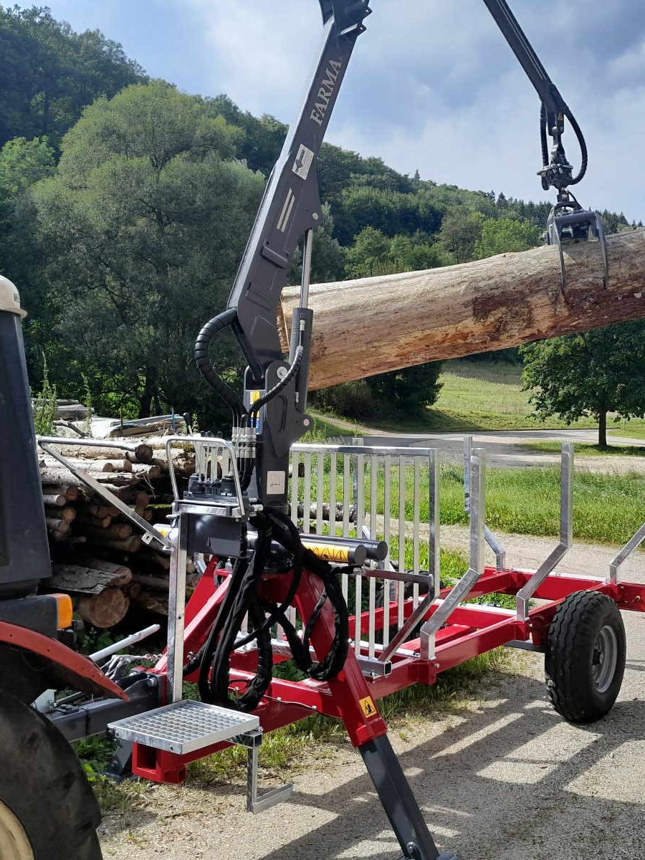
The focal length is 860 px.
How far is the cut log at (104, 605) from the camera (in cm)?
612.5
